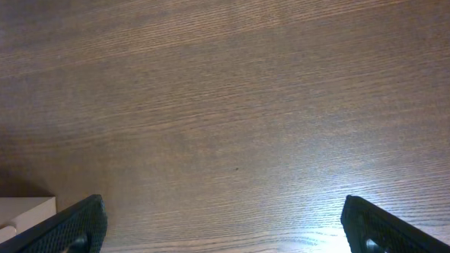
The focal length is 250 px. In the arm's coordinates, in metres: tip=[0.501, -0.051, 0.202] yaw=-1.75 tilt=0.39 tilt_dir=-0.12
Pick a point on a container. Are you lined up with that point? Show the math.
Container: pixel (16, 213)
Spot straight below the gripper: (231, 139)
Offset right in the image ≈ -0.231 m
Offset up in the image ≈ -0.076 m
Image right, in the arm's axes = (cos(yaw), sin(yaw)) = (cos(-1.75), sin(-1.75)) = (-0.178, -0.984)
Image up, in the arm's axes = (-sin(yaw), cos(yaw)) = (0.984, -0.178)
Move = offset right × image right + offset up × image up = -0.231 × (-0.178, -0.984) + (-0.076) × (0.984, -0.178) = (-0.034, 0.241) m
New position = tip + move = (0.501, -0.051) + (-0.034, 0.241) = (0.467, 0.190) m
Distance to move = √((-0.034)² + 0.241²) = 0.243 m
Lined up (within 0.02 m)? 0.243 ≥ 0.02, so no
